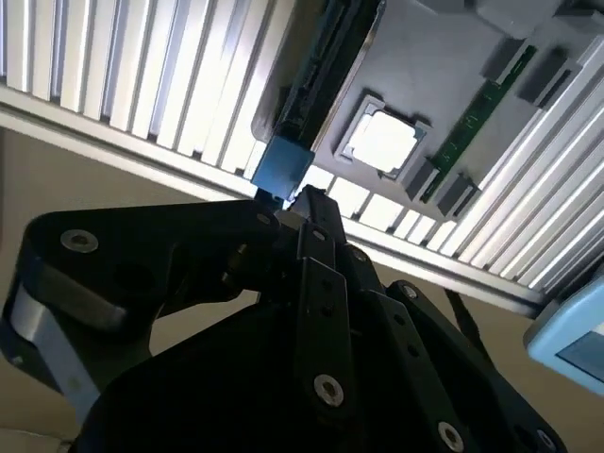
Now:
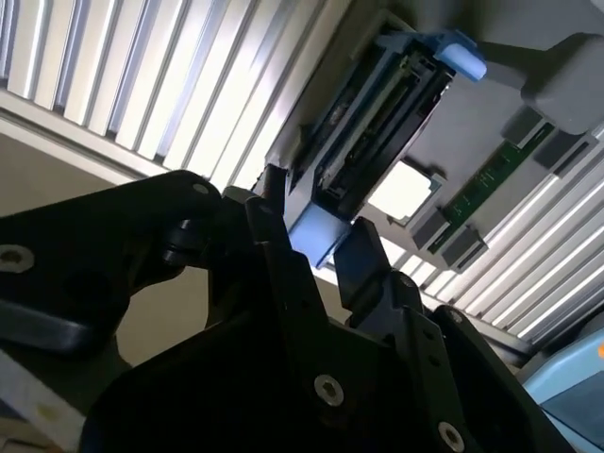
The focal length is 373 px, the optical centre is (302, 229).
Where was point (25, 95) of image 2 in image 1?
[24, 89]
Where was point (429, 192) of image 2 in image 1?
[415, 140]
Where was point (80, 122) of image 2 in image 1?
[76, 109]
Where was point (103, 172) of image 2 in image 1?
[107, 157]
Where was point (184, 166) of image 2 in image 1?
[176, 142]
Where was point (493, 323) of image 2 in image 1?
[501, 274]
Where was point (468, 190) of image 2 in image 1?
[455, 135]
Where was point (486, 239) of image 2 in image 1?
[482, 184]
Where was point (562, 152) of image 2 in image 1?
[544, 83]
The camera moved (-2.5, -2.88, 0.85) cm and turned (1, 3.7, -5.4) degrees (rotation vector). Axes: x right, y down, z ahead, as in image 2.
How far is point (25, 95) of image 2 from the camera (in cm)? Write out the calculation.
Match in image 1: (24, 89)
Lens distortion: small
Corrected for the turn = (24, 89) rotated by (-1, -3.7, 5.4) degrees = (2, 62)
Parallax in y = 62 - 95 = -33 px
Pixels from centre = 62 - 229 = -167 px
Depth = (focal length · move down - pixels from centre · move ahead) / parallax = (373 · (-2.88) - (-167) · 0.85) / (-33) = (-1074.24 - (-141.95)) / (-33) = -932.29 / (-33) = 28.3 cm
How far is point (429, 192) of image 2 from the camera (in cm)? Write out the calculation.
Match in image 1: (415, 140)
Lens distortion: small
Corrected for the turn = (415, 140) rotated by (-1, -3.7, 5.4) degrees = (396, 158)
Parallax in y = 158 - 192 = -34 px
Pixels from centre = 158 - 229 = -71 px
Depth = (focal length · move down - pixels from centre · move ahead) / parallax = (373 · (-2.88) - (-71) · 0.85) / (-34) = (-1074.24 - (-60.35)) / (-34) = -1013.89 / (-34) = 29.8 cm
